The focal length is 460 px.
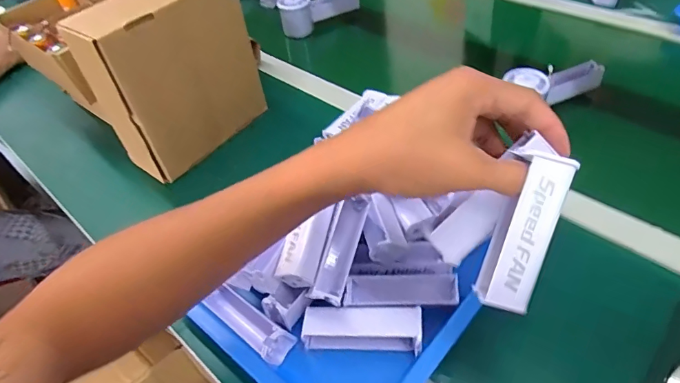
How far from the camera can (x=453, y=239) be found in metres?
0.30

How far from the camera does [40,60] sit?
0.66m

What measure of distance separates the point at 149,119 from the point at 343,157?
0.35 meters

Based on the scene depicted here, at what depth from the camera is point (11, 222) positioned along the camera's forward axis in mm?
952

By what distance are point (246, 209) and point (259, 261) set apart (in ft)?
0.45

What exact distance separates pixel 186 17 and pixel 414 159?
1.224 feet

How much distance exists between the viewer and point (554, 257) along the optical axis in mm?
403

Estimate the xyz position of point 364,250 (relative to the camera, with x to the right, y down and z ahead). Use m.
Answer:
(0.023, 0.055, 0.424)

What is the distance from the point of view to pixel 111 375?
2.331ft

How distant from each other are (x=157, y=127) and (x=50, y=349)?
1.048 ft

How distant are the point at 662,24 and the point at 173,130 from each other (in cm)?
81.5

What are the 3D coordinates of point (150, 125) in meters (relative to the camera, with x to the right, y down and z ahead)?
(-0.214, -0.074, 0.539)

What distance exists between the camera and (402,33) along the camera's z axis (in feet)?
5.71

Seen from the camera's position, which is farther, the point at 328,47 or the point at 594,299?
the point at 328,47

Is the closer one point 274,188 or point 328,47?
point 274,188

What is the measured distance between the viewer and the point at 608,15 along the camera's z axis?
820 millimetres

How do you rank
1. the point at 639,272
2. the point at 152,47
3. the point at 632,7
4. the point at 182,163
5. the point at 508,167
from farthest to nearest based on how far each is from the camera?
the point at 632,7 > the point at 182,163 > the point at 152,47 > the point at 639,272 > the point at 508,167

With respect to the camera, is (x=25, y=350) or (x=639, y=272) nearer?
(x=25, y=350)

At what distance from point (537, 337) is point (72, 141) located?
2.050ft

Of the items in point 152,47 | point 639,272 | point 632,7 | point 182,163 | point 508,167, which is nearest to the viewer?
point 508,167

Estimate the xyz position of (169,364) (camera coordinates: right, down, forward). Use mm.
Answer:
(-283, 289, 782)

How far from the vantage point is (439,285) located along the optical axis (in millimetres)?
412

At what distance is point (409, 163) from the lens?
25.9cm
